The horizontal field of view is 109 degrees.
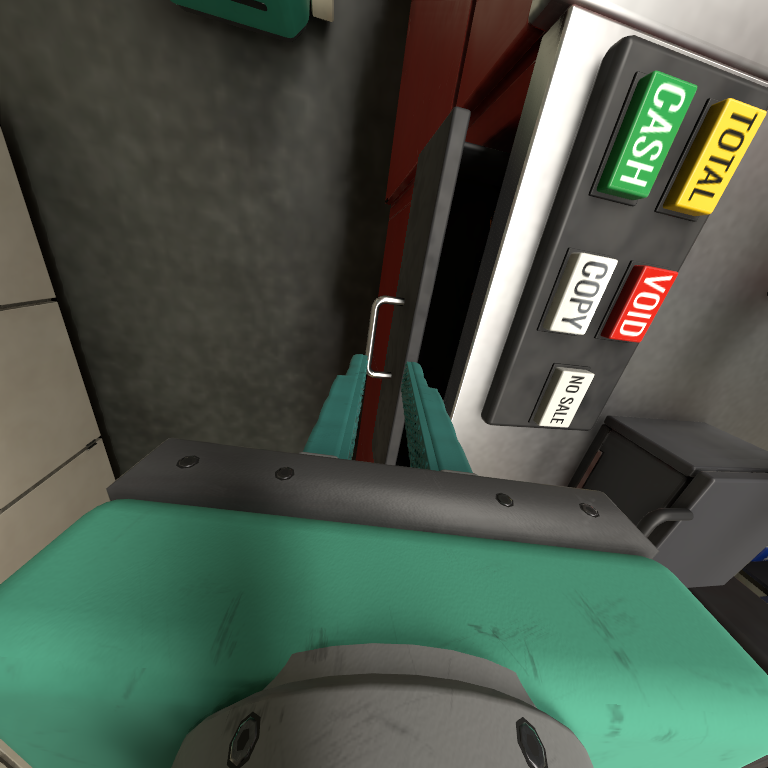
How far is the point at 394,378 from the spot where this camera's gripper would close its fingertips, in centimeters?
14.5

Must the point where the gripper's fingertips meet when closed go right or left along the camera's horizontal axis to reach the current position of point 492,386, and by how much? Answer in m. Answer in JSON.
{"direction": "right", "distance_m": 0.107}

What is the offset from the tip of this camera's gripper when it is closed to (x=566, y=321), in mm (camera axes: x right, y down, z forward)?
(150, -43, 16)

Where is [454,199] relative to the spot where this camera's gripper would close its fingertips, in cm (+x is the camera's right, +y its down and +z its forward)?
(8.6, -21.9, 12.6)

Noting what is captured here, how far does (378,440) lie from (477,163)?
14.36 inches

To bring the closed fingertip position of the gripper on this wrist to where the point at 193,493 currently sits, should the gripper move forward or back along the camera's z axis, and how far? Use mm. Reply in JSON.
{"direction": "back", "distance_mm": 148}

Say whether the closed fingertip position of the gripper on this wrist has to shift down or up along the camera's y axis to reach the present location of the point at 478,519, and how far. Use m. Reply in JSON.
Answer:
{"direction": "down", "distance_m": 0.041}

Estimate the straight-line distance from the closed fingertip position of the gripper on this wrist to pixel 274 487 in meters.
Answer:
0.149

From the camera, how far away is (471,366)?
26.7cm

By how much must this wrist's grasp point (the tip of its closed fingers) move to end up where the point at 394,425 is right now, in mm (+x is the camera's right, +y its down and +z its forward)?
(13, 61, 135)

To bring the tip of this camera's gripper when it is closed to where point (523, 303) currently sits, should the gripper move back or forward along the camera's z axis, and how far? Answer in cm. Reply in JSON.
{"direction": "forward", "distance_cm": 2.7}

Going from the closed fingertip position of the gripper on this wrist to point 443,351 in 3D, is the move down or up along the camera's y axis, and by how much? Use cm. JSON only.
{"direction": "up", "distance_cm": 4.1}

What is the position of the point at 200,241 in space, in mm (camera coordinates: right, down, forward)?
(-624, -484, 922)

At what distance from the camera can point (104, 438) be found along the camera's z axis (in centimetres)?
117.3

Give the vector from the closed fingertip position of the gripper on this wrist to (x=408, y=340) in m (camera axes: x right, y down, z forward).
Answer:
(0.026, -0.040, 0.093)

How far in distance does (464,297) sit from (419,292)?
137 mm

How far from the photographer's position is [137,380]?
108.9cm

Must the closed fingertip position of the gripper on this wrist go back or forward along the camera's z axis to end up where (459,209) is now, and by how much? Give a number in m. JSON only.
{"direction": "forward", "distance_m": 0.132}

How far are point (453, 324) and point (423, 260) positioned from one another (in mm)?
152

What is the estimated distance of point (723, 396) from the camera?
0.331 metres
